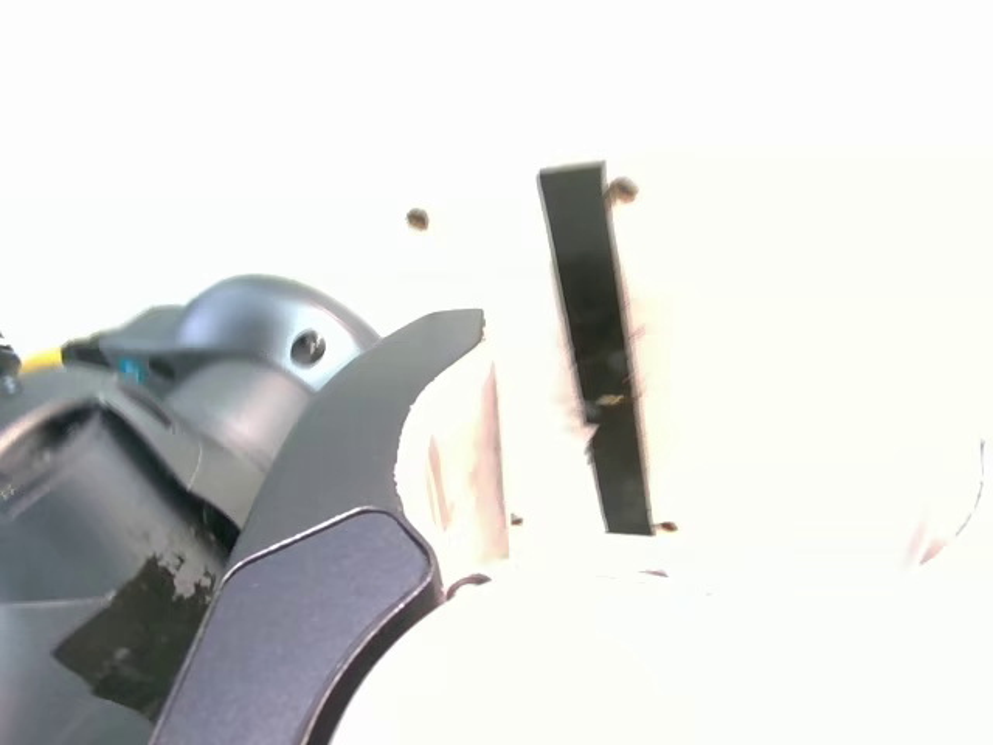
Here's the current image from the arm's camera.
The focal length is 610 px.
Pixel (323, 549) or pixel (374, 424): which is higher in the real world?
pixel (323, 549)
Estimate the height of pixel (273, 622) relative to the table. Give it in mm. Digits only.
141
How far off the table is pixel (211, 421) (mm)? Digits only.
53
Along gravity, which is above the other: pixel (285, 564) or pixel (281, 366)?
pixel (285, 564)
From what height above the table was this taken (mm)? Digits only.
170
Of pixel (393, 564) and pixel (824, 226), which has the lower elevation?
pixel (824, 226)
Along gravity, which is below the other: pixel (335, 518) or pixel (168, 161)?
pixel (168, 161)
